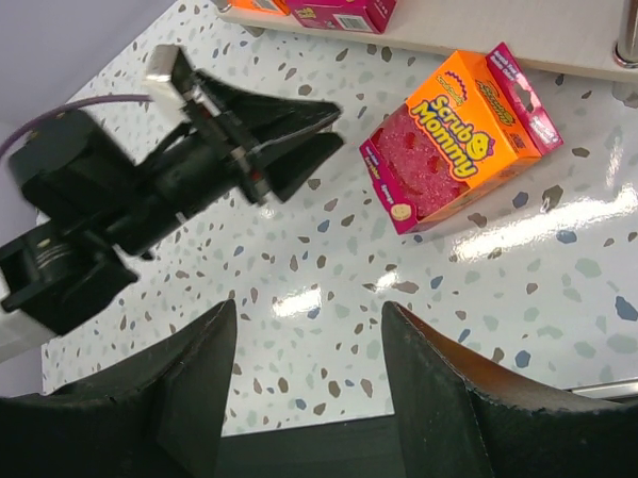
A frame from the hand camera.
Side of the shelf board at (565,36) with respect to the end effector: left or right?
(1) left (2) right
2
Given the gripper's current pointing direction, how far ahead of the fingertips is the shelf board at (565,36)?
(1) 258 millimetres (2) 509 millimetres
1
